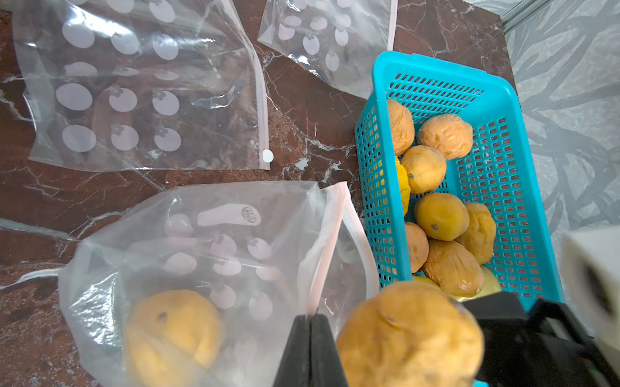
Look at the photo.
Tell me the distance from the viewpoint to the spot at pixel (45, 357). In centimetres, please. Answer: It's roughly 20.3 cm from the lens.
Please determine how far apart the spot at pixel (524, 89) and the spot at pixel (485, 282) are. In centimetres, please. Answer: About 55.1 cm.
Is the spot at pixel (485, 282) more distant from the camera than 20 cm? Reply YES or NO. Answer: YES.
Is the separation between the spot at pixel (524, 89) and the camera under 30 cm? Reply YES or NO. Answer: NO.
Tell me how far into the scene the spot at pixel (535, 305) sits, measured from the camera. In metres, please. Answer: Estimated at 0.146 m.
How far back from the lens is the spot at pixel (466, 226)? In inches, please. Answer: Its depth is about 12.3 in.
